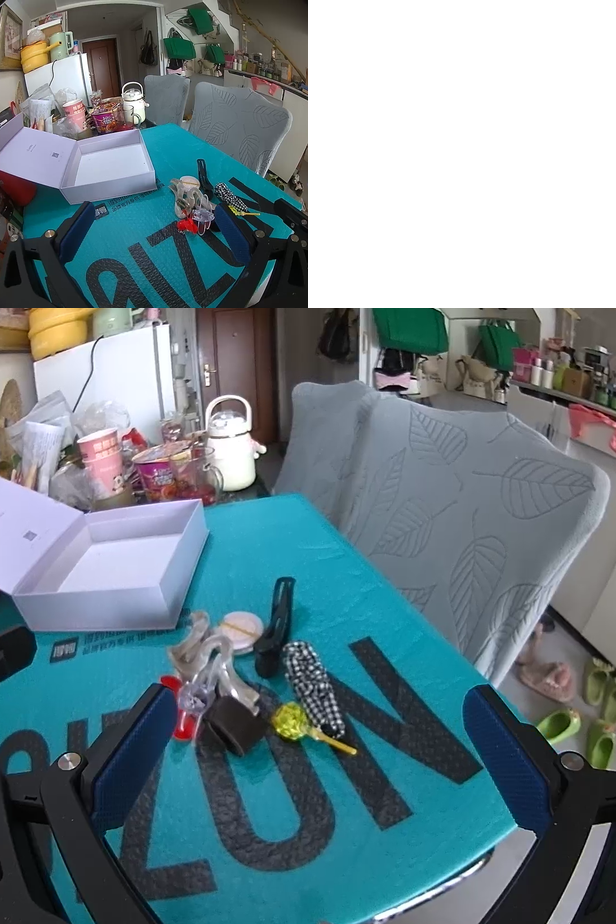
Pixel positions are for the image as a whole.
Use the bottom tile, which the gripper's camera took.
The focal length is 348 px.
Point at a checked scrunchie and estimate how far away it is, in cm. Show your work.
Location: (314, 684)
Endpoints: (299, 701), (332, 685)
Apparent span = √((332 - 299)² + (701 - 685)²) = 37 px
True span ≈ 3.0 cm
Depth = focal length · true span / apparent span = 348 · 3.0 / 37 = 28.2 cm
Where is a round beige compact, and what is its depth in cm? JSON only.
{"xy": [242, 630], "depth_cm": 33.6}
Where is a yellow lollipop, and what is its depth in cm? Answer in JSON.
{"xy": [292, 721], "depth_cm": 24.3}
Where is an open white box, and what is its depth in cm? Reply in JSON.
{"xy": [114, 572], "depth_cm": 43.9}
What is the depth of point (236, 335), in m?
3.09
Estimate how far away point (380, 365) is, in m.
1.73
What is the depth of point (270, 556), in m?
0.46
